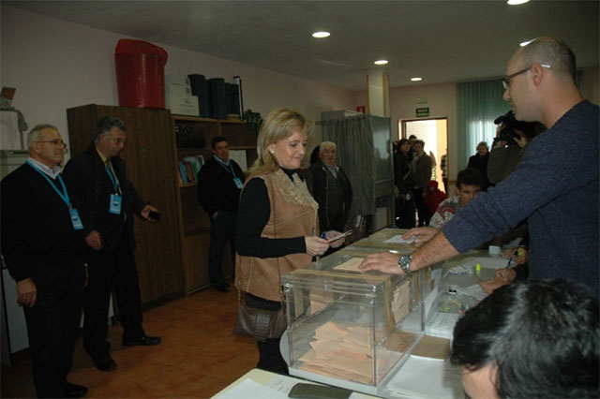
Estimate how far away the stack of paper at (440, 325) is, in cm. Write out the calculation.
Opposite edges: (425, 333), (460, 313)
Physical size ≈ 14.7 cm
Size in the image = √((460 - 425)² + (333 - 313)²) = 40 px
Focal length ≈ 420 px
Depth = focal length × physical size / size in the image = 420 × 14.7 / 40 = 154.3 cm
